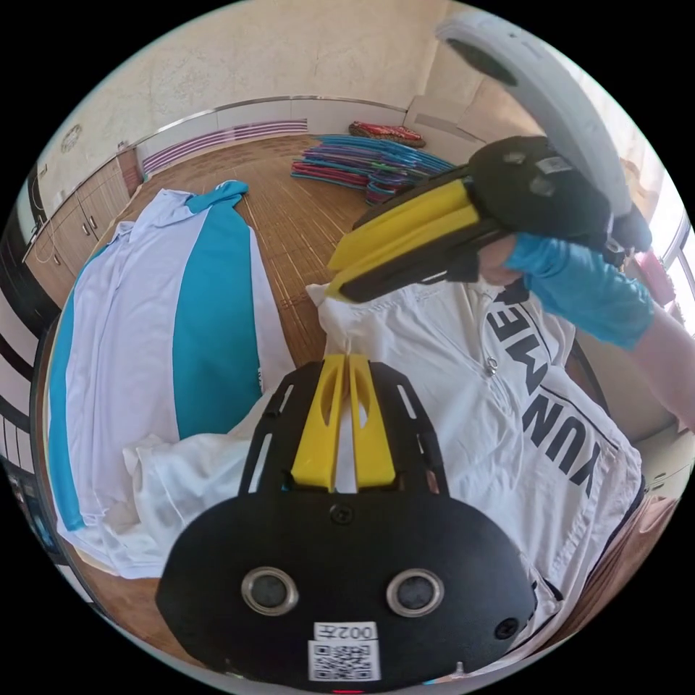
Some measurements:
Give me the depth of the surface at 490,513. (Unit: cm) About 13.3 cm
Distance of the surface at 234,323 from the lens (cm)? About 19.9 cm
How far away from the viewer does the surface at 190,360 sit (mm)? About 175 mm
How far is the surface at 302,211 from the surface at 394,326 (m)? About 0.305 m
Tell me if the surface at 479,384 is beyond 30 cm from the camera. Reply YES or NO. NO
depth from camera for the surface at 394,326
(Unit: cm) About 21.6 cm
